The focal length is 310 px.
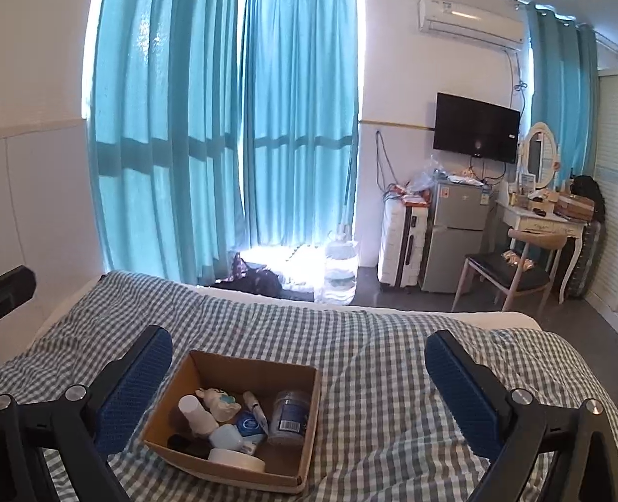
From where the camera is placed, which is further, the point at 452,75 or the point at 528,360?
the point at 452,75

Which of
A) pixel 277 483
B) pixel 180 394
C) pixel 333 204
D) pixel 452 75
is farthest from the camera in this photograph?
pixel 333 204

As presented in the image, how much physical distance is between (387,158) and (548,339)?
1.872 metres

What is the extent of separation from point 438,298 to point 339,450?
186.0 cm

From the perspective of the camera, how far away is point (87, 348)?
529 millimetres

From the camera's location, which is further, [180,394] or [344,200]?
[344,200]

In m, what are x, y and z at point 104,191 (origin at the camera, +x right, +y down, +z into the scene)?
(-0.806, -0.230, 1.002)

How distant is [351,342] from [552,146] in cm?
247.4

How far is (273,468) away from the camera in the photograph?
385 millimetres

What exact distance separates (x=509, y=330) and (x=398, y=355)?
0.368 meters

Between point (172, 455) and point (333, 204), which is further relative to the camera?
point (333, 204)

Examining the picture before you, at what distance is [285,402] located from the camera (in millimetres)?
437

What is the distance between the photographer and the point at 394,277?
2100 millimetres

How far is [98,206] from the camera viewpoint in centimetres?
91.4

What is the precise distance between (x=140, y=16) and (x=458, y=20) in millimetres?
2074

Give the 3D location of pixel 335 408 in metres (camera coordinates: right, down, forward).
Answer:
(0.046, 0.268, 0.473)

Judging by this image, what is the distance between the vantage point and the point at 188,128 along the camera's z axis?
149.3cm

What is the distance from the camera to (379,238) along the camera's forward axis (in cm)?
244.2

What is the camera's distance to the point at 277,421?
16.21 inches

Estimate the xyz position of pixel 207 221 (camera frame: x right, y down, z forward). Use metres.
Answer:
(-0.653, -0.187, 1.896)

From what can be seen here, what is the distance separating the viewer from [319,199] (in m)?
2.507

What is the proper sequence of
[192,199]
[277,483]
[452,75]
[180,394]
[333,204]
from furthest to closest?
[333,204]
[452,75]
[192,199]
[180,394]
[277,483]

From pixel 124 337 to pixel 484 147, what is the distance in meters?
2.445
